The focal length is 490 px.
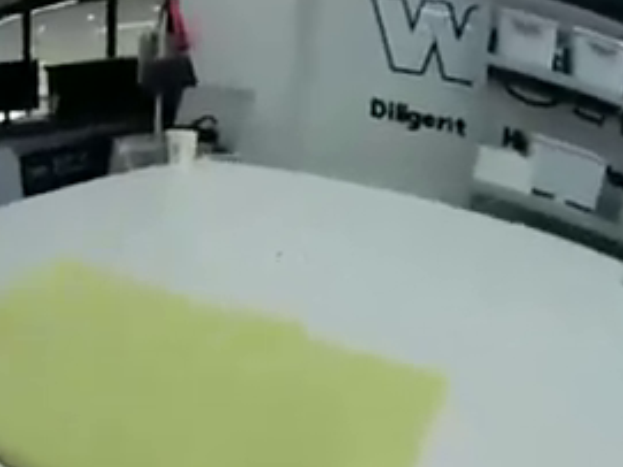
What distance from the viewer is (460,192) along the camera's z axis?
2.619 metres

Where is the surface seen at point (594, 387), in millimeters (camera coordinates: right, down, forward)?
(270, 116, 383)

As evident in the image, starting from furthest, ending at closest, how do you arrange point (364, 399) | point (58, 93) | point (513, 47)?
point (58, 93), point (513, 47), point (364, 399)

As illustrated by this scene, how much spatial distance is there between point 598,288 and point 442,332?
0.455 m

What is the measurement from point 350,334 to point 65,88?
12.488 feet

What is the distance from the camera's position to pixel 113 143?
233.0 cm

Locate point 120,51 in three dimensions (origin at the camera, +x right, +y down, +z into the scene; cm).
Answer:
(-140.8, -155.3, 357.0)

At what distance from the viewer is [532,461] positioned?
271 mm

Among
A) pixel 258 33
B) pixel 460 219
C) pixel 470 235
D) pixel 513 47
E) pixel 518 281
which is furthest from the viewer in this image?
pixel 258 33

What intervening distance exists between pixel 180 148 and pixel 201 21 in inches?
72.20

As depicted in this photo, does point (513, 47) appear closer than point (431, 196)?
Yes

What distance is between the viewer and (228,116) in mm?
2403

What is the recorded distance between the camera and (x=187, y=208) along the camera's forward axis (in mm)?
723

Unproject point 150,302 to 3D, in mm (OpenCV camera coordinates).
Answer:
(-136, 57, 395)

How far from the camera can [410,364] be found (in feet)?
1.192

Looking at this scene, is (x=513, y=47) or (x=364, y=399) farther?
(x=513, y=47)

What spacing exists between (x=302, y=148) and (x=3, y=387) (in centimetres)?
259.7

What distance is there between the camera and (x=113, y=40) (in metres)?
3.567

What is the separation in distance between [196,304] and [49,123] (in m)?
2.537

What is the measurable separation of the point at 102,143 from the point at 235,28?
0.965 m

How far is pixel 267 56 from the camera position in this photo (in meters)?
2.525

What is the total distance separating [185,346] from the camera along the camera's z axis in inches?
13.13
